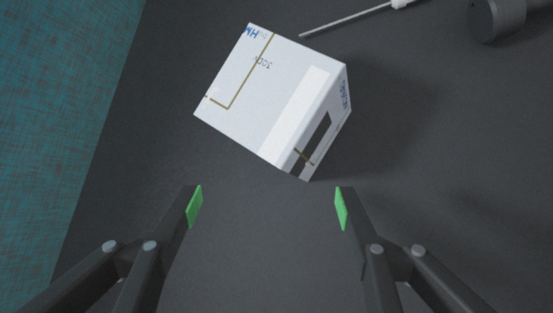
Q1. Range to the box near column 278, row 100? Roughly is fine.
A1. 0.17 m

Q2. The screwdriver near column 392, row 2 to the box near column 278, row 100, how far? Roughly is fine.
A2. 0.15 m

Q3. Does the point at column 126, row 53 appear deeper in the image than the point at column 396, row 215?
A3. yes

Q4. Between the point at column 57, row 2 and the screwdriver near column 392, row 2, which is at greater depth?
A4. the point at column 57, row 2

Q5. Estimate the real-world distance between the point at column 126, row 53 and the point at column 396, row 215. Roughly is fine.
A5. 0.48 m

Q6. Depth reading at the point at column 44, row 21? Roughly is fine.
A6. 0.35 m

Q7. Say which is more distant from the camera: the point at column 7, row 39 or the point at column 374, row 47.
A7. the point at column 7, row 39

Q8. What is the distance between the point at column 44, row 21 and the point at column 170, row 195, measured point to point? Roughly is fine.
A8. 0.29 m

